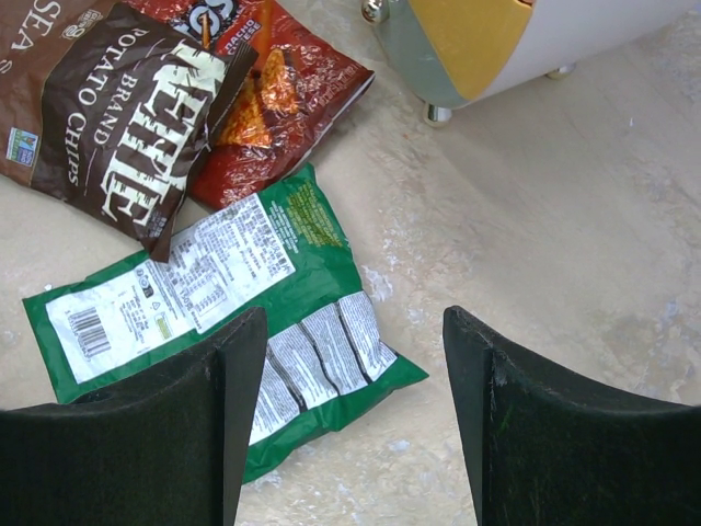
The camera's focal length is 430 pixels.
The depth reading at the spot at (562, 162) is 38.0 cm.
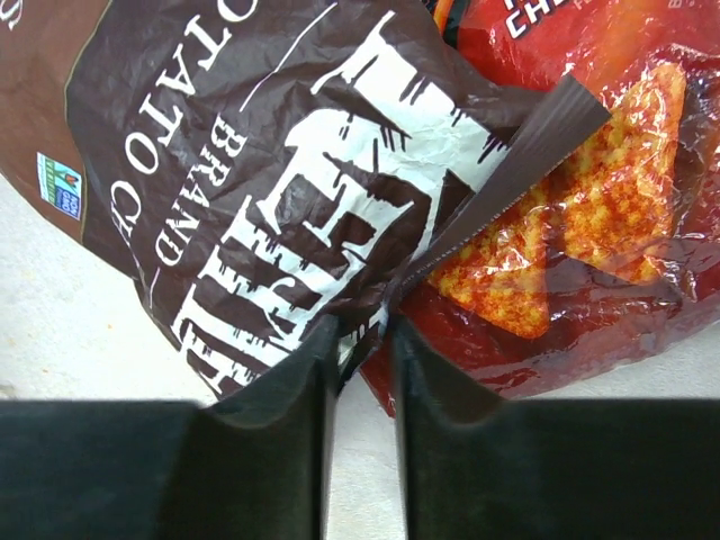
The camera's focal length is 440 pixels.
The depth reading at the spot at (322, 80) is 10.9 cm.
